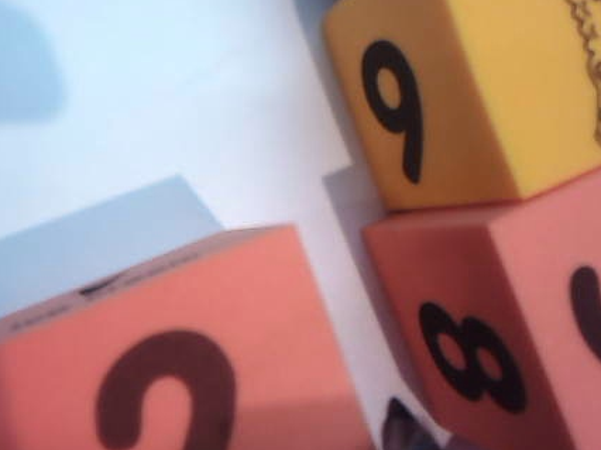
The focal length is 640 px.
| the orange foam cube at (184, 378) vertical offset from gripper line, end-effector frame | 1.0 cm up. |
